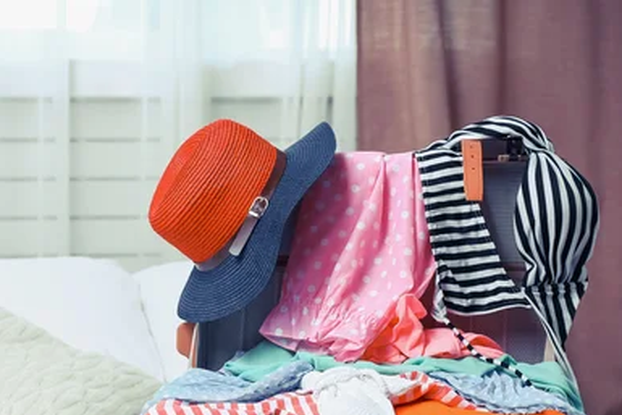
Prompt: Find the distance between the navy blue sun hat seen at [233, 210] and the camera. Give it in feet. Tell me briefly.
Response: That's 6.3 feet.

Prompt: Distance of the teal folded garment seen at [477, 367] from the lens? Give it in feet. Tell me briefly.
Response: It's 6.0 feet away.

